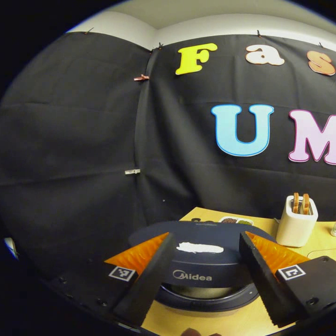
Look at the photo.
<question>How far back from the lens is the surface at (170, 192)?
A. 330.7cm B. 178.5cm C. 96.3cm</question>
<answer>C</answer>
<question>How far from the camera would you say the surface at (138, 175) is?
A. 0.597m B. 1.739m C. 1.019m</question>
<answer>C</answer>
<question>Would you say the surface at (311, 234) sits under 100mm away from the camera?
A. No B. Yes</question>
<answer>A</answer>
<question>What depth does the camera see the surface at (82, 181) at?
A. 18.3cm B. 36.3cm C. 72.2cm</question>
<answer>C</answer>
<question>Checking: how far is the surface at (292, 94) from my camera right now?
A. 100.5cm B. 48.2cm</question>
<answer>B</answer>
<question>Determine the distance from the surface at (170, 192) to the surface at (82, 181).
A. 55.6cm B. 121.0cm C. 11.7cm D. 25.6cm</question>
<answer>A</answer>
